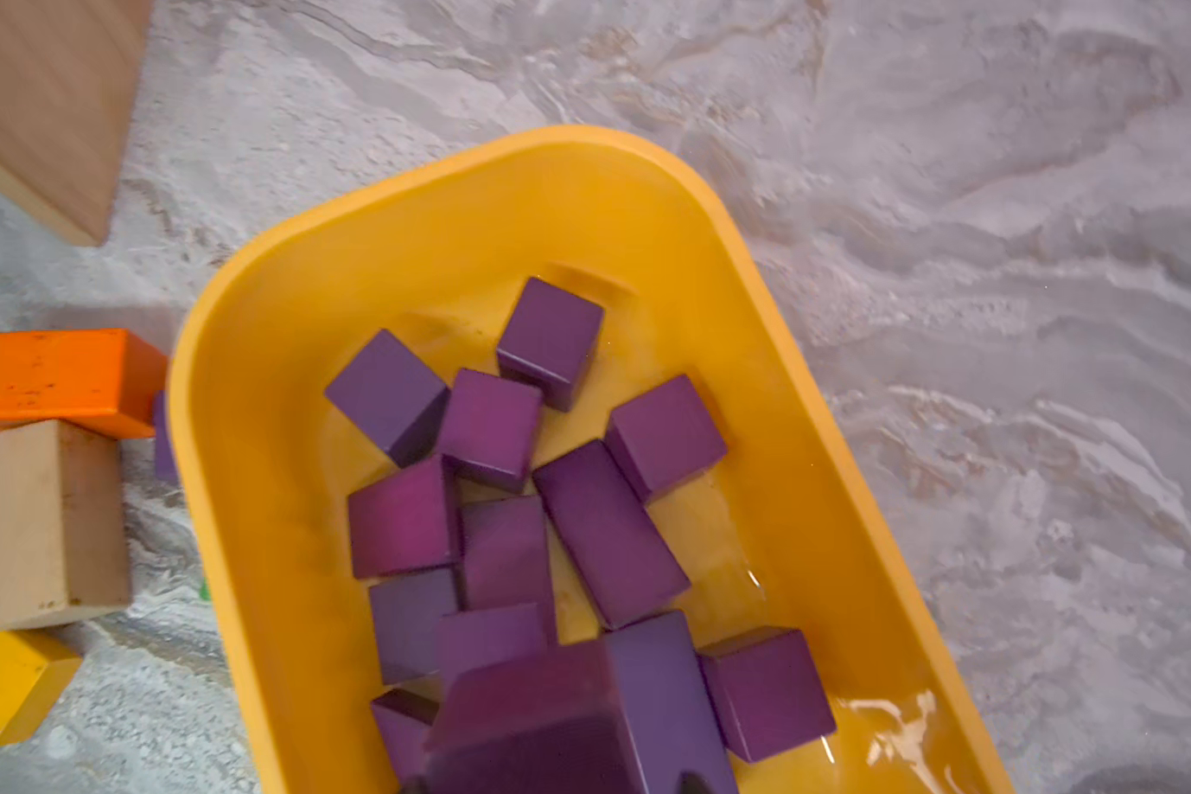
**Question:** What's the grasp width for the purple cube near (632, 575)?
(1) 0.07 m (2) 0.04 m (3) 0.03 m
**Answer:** (3) 0.03 m

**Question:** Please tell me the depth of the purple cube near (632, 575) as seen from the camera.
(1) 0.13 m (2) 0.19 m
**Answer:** (2) 0.19 m

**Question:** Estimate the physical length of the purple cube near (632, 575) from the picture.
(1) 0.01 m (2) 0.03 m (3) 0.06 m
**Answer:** (3) 0.06 m

